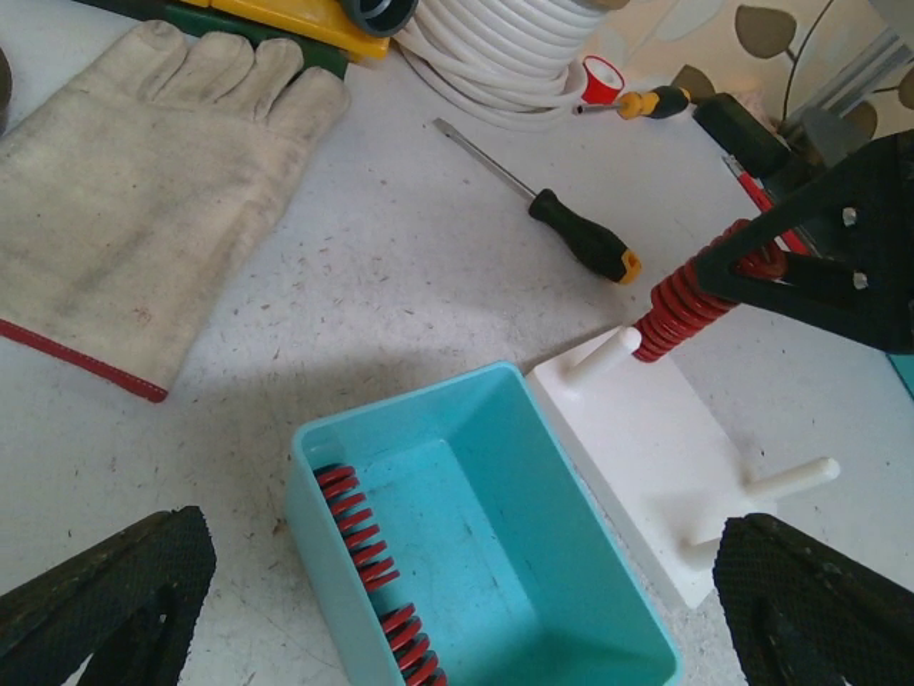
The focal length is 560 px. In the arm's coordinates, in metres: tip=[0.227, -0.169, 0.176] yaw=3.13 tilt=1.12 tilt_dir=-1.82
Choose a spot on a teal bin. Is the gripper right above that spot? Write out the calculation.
Teal bin: pixel (471, 530)
Where the gripper would land: (287, 655)
Gap right in the picture ~ 0.080 m
Gap up in the picture ~ 0.060 m
Picture right, in the arm's axes = (cos(yaw), sin(yaw)) = (cos(3.13), sin(3.13)) = (-1.000, 0.012)
Picture up, in the arm's axes = (-sin(yaw), cos(yaw)) = (-0.012, -1.000)
Move = gap right * picture right + gap up * picture up = 0.080 * (-1.000, 0.012) + 0.060 * (-0.012, -1.000) = (-0.081, -0.059) m
Goal = tip + move = (0.227, -0.169) + (-0.081, -0.059) = (0.146, -0.228) m
Distance to move = sqrt((-0.081)**2 + (-0.059)**2) = 0.100 m
Lined up (within 0.02 m)? 0.100 >= 0.02, so no
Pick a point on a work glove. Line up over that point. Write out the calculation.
Work glove: pixel (130, 200)
Where the gripper would land: (287, 655)
Gap right in the picture ~ -0.118 m
Gap up in the picture ~ 0.192 m
Picture right, in the arm's axes = (cos(yaw), sin(yaw)) = (cos(3.13), sin(3.13)) = (-1.000, 0.012)
Picture up, in the arm's axes = (-sin(yaw), cos(yaw)) = (-0.012, -1.000)
Move = gap right * picture right + gap up * picture up = -0.118 * (-1.000, 0.012) + 0.192 * (-0.012, -1.000) = (0.116, -0.193) m
Goal = tip + move = (0.227, -0.169) + (0.116, -0.193) = (0.343, -0.362) m
Distance to move = sqrt(0.116**2 + (-0.193)**2) = 0.225 m
Lined up before the move (within 0.02 m)? 0.225 >= 0.02, so no
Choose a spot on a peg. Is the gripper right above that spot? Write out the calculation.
Peg: pixel (600, 359)
Where the gripper would land: (287, 655)
Gap right in the picture ~ 0.136 m
Gap up in the picture ~ 0.150 m
Picture right, in the arm's axes = (cos(yaw), sin(yaw)) = (cos(3.13), sin(3.13)) = (-1.000, 0.012)
Picture up, in the arm's axes = (-sin(yaw), cos(yaw)) = (-0.012, -1.000)
Move = gap right * picture right + gap up * picture up = 0.136 * (-1.000, 0.012) + 0.150 * (-0.012, -1.000) = (-0.138, -0.148) m
Goal = tip + move = (0.227, -0.169) + (-0.138, -0.148) = (0.089, -0.317) m
Distance to move = sqrt((-0.138)**2 + (-0.148)**2) = 0.202 m
Lined up (within 0.02 m)? 0.202 >= 0.02, so no
